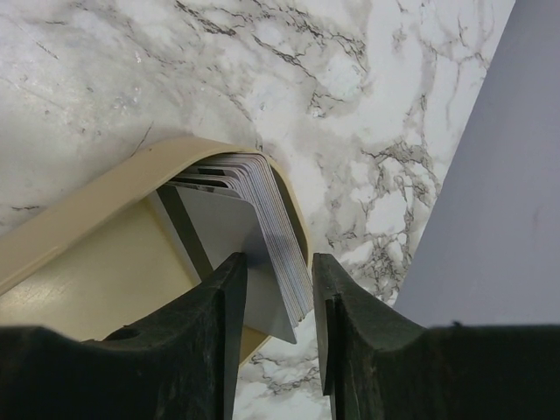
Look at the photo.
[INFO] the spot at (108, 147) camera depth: 158 millimeters
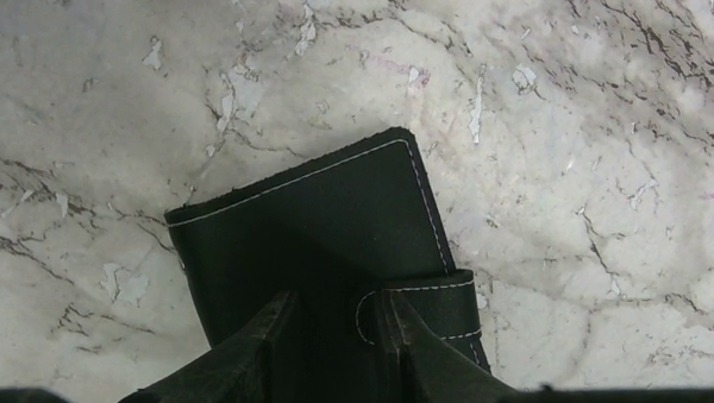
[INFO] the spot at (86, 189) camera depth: 151 millimeters
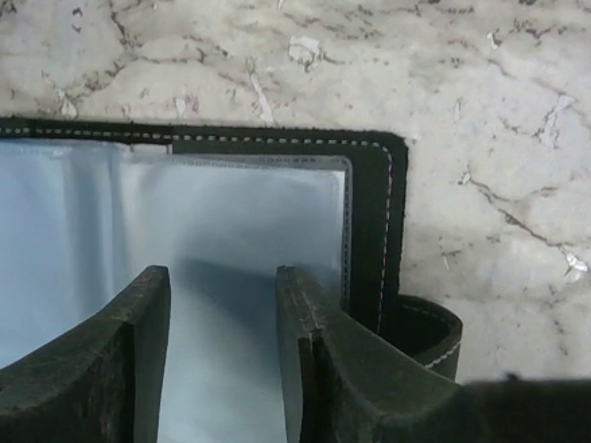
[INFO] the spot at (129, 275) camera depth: 161 millimeters
